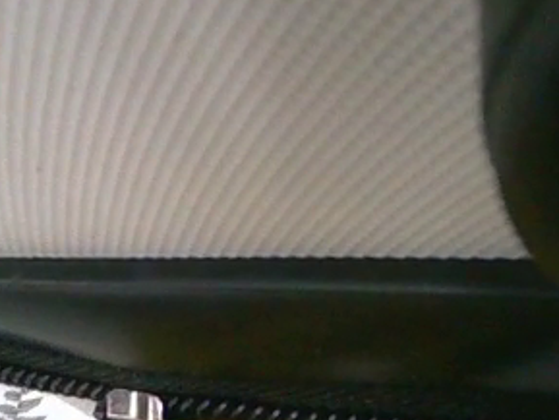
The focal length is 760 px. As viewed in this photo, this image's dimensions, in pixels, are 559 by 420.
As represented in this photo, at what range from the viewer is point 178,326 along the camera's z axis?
0.223 feet

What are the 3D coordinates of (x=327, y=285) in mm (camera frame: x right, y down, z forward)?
(4, 6, 61)

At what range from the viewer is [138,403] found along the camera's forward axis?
7.7cm

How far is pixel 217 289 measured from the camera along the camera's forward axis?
0.208ft

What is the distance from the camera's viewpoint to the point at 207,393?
7.6 centimetres

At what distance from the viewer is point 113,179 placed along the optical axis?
0.195 ft

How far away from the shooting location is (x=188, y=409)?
0.075m

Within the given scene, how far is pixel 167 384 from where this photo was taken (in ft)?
0.249

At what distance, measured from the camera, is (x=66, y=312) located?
71 mm

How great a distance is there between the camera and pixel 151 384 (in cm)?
7.6
